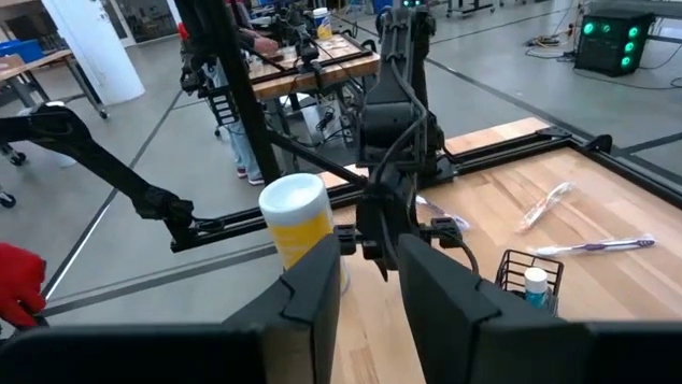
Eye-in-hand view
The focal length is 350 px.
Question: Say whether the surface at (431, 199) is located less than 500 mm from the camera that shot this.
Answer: No.

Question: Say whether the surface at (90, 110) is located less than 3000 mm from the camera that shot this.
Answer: No.

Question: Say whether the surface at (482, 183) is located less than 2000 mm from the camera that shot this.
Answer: Yes.

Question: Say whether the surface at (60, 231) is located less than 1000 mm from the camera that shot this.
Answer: No.

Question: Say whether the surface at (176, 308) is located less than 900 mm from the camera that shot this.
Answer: No.

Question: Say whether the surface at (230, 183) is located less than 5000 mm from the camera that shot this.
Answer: Yes.

